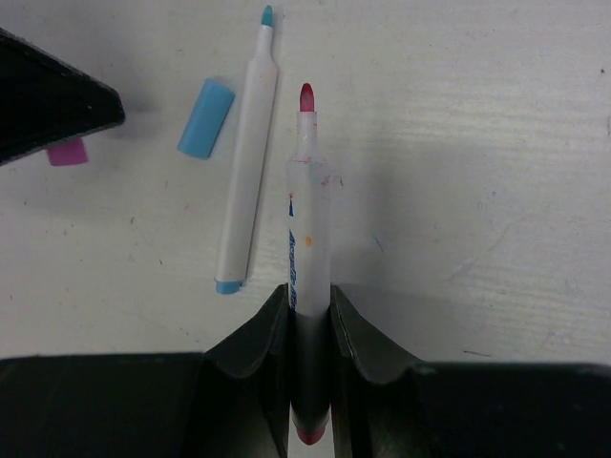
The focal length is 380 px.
- Compute the real length of the blue cap at (215, 99).
[A] 0.8 centimeters [B] 3.1 centimeters [C] 0.4 centimeters [D] 1.6 centimeters
- B
- Width of the blue cap at (215, 99) please.
[A] 2.6 centimeters [B] 1.2 centimeters
- B
- Tell me the distance between the blue cap at (215, 99) and the pink cap at (71, 153).
[A] 5.7 centimeters [B] 9.7 centimeters
- A
